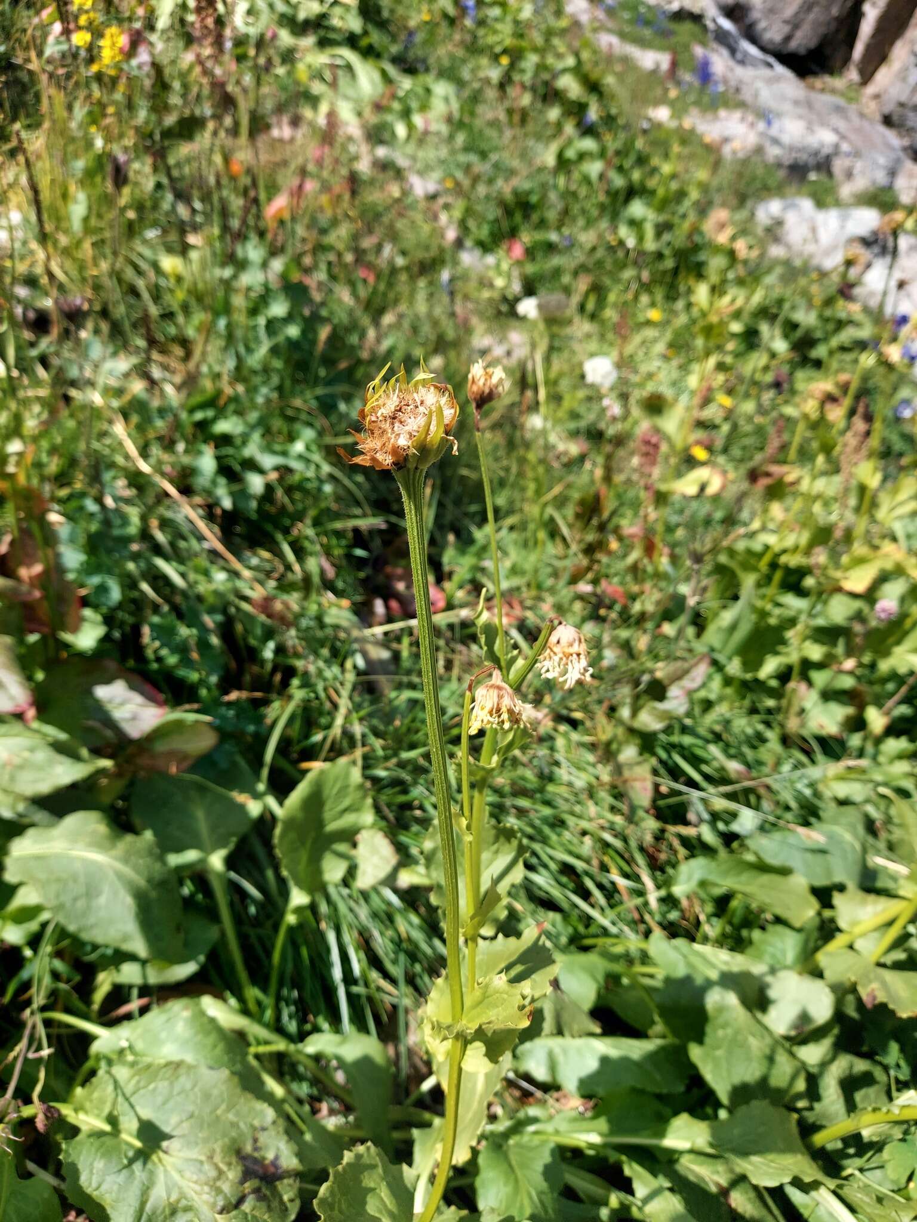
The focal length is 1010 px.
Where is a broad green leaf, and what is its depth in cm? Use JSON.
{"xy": [182, 1041], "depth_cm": 43.9}
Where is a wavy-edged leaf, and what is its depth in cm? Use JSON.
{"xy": [605, 1063], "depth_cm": 47.3}
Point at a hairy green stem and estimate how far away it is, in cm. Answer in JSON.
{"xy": [492, 550], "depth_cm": 35.7}
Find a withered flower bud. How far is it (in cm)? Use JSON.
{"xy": [405, 422], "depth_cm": 28.3}
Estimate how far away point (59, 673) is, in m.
0.513
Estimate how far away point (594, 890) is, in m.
0.594
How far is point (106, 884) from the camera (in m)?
0.444
